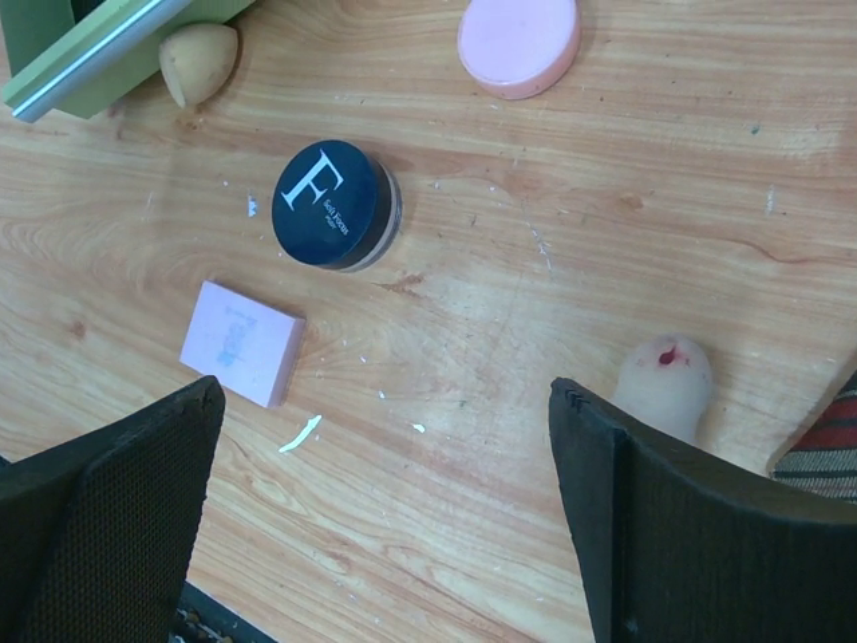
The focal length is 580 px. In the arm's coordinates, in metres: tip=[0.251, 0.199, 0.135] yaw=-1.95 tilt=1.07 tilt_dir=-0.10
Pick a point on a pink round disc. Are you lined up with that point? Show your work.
Pink round disc: pixel (520, 34)
Going straight down, the gripper lands at: (520, 395)
Offset right in the picture ≈ 0.011 m
Offset up in the picture ≈ 0.159 m
Picture right, in the arm's axes = (cos(yaw), sin(yaw)) = (cos(-1.95), sin(-1.95)) = (-0.370, -0.929)
Picture up, in the arm's axes = (-sin(yaw), cos(yaw)) = (0.929, -0.370)
Move = offset right · picture right + offset up · picture up = 0.011 · (-0.370, -0.929) + 0.159 · (0.929, -0.370) = (0.144, -0.069) m
Target = tip + move = (0.251, 0.199) + (0.144, -0.069) = (0.395, 0.130) m
Length of the move = √(0.144² + (-0.069)²) = 0.160 m
Lined up (within 0.02 m)? 0.160 ≥ 0.02, so no
